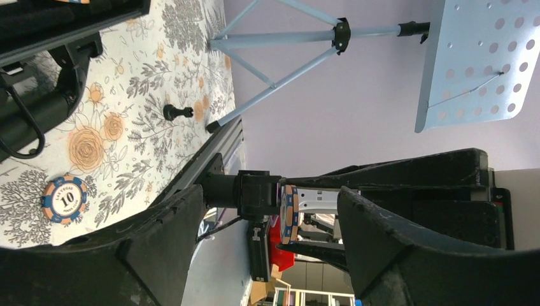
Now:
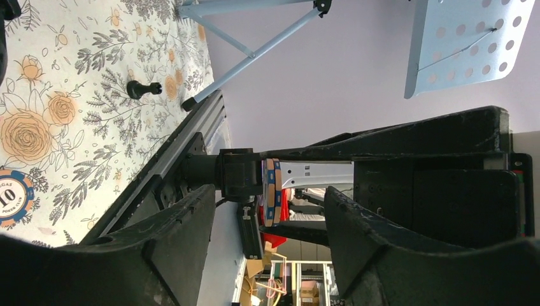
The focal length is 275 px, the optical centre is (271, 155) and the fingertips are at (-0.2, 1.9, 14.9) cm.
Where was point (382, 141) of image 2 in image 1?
[384, 173]
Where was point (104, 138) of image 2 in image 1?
[141, 153]
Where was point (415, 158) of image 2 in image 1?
[413, 189]
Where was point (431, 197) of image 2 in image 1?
[428, 221]
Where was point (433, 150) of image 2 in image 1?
[429, 182]
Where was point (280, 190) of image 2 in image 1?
[297, 212]
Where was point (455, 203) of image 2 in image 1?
[448, 227]
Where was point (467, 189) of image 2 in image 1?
[457, 216]
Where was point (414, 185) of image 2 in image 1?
[414, 211]
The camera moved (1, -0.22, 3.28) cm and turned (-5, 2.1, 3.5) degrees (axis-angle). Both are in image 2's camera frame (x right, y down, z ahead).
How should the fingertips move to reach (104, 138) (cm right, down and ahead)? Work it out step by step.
In image 1: (141, 153)
Lens distortion: small, but the shift is too small to rely on once the turn is undone
Estimated depth: about 29.6 cm
Right of the camera: about -18.2 cm
Down from the camera: about -2.0 cm
From the fingertips = (right, down, depth) - fingertips = (-18.2, -2.0, 29.6) - (-0.2, 1.9, 14.9) = (-18.0, -3.9, 14.7) cm
Is that point where the fingertips would close? no
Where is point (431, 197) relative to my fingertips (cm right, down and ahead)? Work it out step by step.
In image 1: (428, 221)
Lens distortion: small, but the shift is too small to rely on once the turn is undone
Estimated depth: about 14.9 cm
Right of the camera = (x - centre x) * depth / focal length = (431 - 271) * 14.9 / 275 = 8.7 cm
Down from the camera = (y - centre y) * depth / focal length = (197 - 155) * 14.9 / 275 = 2.3 cm
From the fingertips = (right, down, depth) - fingertips = (8.7, 2.3, 14.9) - (-0.2, 1.9, 14.9) = (8.9, 0.4, 0.0) cm
Is that point where the fingertips would close? no
